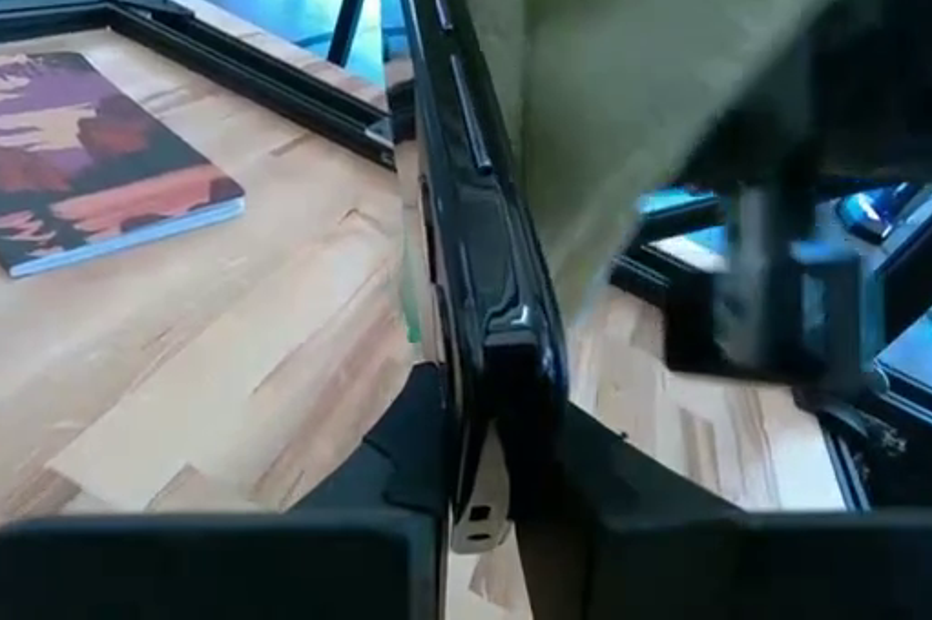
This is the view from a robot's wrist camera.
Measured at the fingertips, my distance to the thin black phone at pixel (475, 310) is 4 cm.
